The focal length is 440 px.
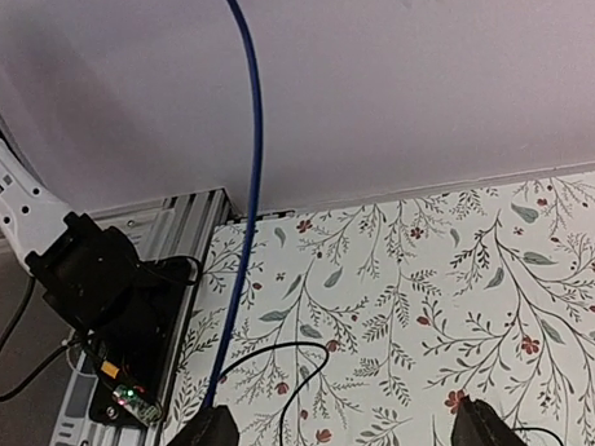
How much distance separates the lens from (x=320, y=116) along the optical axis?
48.8 cm

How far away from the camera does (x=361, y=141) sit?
0.504 metres

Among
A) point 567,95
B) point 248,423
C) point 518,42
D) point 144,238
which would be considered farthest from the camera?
point 144,238

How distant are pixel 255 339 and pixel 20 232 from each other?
0.226 metres

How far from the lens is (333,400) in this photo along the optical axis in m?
0.332

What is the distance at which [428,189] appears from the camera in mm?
492

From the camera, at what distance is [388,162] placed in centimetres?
51.9

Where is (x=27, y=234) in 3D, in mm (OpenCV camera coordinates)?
(-217, 12, 310)

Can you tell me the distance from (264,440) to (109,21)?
17.60 inches

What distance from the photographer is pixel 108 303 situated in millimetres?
338

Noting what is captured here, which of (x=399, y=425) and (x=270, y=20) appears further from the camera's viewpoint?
(x=270, y=20)

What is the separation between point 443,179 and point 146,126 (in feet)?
1.236

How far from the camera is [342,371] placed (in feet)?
1.146

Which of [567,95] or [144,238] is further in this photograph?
[144,238]

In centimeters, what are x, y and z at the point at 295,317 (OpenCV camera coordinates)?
(-0.2, 8.7, 40.1)

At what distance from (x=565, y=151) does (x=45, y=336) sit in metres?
0.680

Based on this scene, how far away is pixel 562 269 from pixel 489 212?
0.100 metres

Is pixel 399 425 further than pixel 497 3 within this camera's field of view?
No

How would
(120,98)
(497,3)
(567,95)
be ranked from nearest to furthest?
(497,3), (567,95), (120,98)

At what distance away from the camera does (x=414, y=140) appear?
1.617 feet

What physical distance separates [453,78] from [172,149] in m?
0.350

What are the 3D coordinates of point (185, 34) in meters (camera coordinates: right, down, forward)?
(-0.123, -0.200, 0.433)

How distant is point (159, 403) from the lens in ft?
1.197
